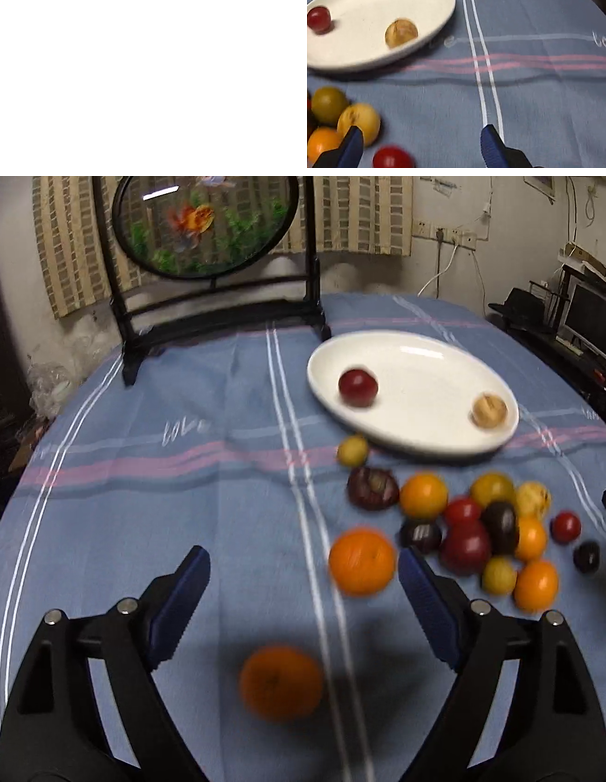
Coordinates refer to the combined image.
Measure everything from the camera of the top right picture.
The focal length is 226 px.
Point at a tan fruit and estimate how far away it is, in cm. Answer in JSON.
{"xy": [401, 32], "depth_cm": 25.0}
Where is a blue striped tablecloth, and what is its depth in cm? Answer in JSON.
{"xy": [555, 89], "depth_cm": 19.3}
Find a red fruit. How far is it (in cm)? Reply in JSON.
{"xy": [319, 18], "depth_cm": 29.7}
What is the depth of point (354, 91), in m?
0.23
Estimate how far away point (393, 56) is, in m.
0.23
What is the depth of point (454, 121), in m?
0.20
